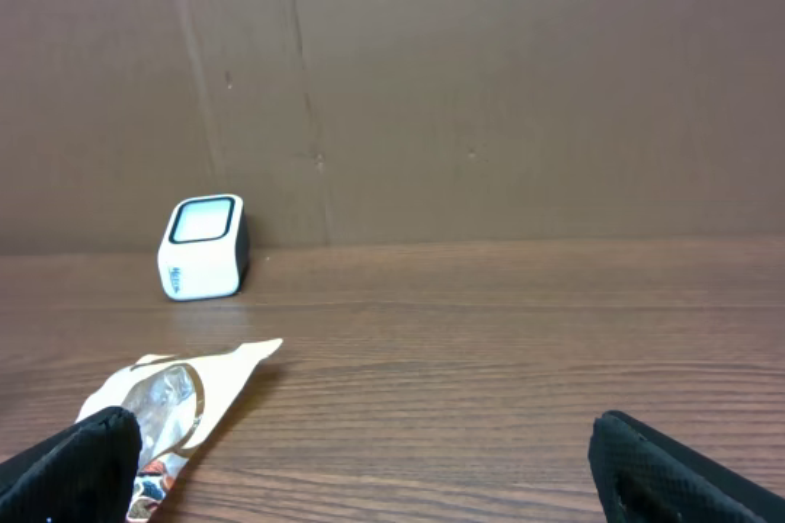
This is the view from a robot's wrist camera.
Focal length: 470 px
lateral offset of the packet near (x=176, y=391) from the gripper fingers?
=> 138 mm left.
How much more forward travel do the fingers need to be level with the packet near (x=176, y=391)?
=> 194 mm.
